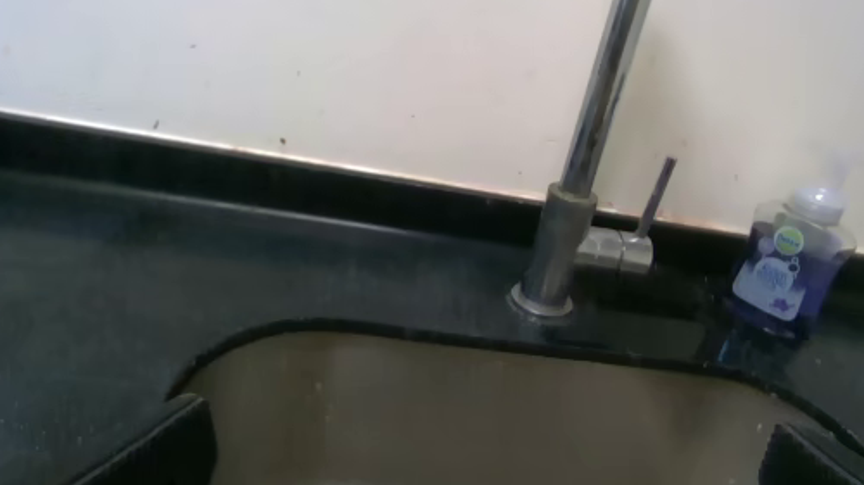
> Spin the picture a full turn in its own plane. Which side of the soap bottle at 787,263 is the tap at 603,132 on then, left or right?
left
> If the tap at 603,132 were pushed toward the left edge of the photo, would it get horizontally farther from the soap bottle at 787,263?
yes
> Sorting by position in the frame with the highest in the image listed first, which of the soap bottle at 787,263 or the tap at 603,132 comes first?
the tap
